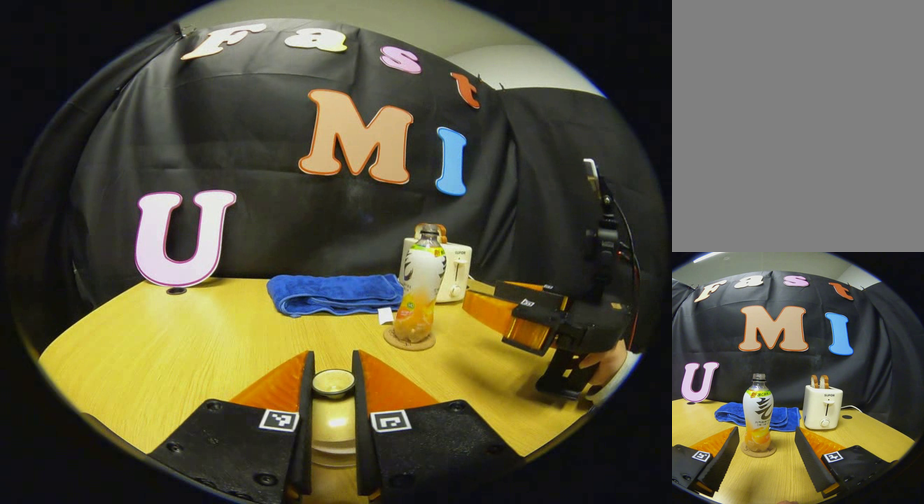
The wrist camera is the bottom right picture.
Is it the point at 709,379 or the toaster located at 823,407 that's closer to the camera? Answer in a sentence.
The point at 709,379 and the toaster located at 823,407 differ in depth, and the closer of them is the toaster located at 823,407.

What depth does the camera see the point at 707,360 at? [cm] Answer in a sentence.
The estimated depth of the point at 707,360 from the camera is 50.0 centimeters.

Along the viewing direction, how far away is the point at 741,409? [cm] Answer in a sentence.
The point at 741,409 is at a depth of 41.8 centimeters.

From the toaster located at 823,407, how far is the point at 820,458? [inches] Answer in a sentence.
Taking depth into account, the toaster located at 823,407 and the point at 820,458 are 11.2 inches apart.

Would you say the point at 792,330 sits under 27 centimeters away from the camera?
No.

